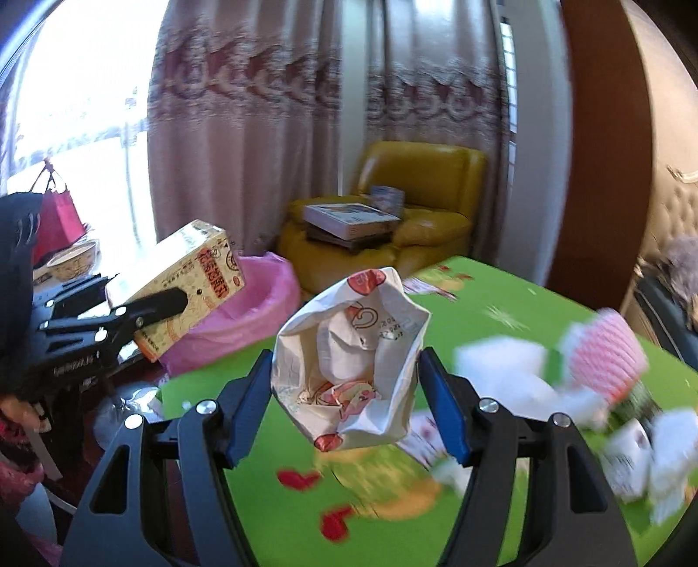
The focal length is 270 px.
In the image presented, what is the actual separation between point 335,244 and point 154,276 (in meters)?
1.079

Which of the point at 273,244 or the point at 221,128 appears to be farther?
the point at 273,244

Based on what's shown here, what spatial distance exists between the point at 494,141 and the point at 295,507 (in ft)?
6.052

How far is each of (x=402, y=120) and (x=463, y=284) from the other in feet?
5.793

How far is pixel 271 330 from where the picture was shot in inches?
12.63

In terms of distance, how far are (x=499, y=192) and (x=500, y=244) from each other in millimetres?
334

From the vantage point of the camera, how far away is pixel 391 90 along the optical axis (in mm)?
1601

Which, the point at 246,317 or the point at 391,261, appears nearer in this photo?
the point at 246,317

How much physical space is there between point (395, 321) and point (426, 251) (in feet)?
3.213

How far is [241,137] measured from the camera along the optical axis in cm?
108.3

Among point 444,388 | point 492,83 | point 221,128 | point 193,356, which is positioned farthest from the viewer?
point 492,83

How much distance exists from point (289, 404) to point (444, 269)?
1.503ft

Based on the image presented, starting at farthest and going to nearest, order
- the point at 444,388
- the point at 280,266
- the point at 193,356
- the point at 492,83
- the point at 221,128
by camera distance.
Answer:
the point at 492,83 → the point at 221,128 → the point at 280,266 → the point at 193,356 → the point at 444,388

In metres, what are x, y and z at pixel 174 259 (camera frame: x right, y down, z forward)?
(-0.112, -0.018, 0.145)

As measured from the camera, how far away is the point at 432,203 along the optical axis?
1453 mm

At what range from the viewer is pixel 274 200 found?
4.799 feet

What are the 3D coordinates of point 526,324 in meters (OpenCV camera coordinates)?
(0.258, 0.055, 0.328)

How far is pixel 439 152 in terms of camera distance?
138.6 cm

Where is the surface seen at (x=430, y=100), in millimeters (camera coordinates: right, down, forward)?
(570, -1305, 1496)

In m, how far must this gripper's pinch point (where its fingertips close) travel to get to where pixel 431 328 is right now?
0.231

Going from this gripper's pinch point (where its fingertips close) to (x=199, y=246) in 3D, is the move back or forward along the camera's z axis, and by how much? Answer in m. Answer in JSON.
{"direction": "forward", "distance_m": 0.025}

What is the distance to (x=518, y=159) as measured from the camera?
115.2 centimetres

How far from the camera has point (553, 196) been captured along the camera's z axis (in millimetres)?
1083

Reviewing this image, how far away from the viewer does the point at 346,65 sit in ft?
4.539

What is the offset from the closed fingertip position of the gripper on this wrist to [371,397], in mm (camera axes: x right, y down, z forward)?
(8, 7, -29)

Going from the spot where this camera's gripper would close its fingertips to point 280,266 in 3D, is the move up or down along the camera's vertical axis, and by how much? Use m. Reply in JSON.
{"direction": "up", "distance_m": 0.069}

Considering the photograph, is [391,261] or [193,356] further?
[391,261]
